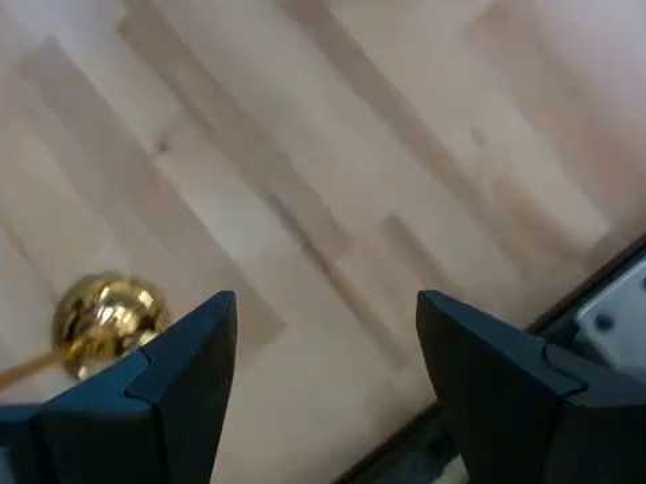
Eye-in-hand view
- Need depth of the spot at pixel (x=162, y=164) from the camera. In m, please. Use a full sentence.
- From the viewpoint of this photo, the spot at pixel (x=162, y=164) is 0.240 m away.
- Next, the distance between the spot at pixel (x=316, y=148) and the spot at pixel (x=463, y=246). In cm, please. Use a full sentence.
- A string stretched from the spot at pixel (x=316, y=148) to the spot at pixel (x=463, y=246) would measure 9.6 cm.
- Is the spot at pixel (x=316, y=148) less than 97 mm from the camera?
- no
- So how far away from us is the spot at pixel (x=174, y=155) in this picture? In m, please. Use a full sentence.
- Seen from the camera, the spot at pixel (x=174, y=155) lies at a depth of 0.240 m.
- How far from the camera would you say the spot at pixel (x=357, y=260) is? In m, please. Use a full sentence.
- The spot at pixel (x=357, y=260) has a depth from the camera of 0.242 m.
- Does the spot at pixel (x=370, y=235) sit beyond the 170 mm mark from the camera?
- yes
